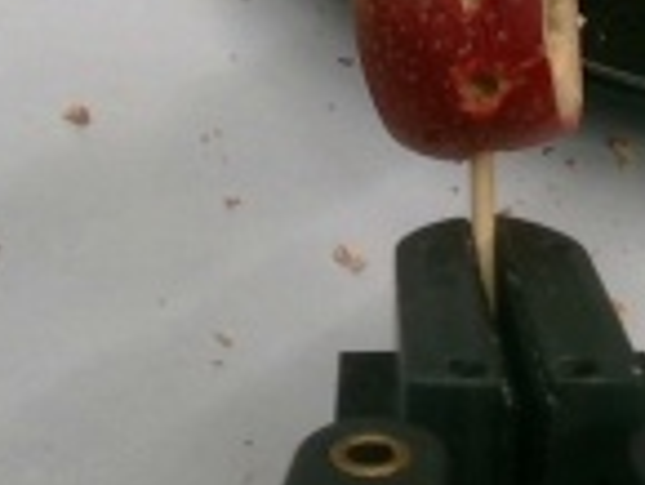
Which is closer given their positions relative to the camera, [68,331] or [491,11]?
[491,11]

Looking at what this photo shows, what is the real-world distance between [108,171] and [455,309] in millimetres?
92

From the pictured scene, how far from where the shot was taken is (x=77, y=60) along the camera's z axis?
7.05 inches

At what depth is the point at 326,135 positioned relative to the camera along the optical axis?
17.3 centimetres

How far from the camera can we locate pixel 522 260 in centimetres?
9.3

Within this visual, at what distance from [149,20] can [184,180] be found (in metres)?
0.04

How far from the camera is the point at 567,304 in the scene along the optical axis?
0.09 meters

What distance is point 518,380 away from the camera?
8.4 cm

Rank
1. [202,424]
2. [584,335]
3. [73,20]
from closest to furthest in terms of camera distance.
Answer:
[584,335] → [202,424] → [73,20]

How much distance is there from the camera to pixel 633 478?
0.07 meters

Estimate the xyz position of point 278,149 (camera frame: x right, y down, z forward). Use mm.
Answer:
(-8, -16, 170)

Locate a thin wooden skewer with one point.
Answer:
(478, 184)

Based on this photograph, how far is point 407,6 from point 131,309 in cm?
8.1

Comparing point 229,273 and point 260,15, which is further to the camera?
point 260,15

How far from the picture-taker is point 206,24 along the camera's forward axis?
0.614ft

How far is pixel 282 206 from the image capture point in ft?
0.54

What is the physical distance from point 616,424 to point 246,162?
0.343 feet

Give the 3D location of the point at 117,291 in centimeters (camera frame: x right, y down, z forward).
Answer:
(-3.1, 0.8, 15.1)
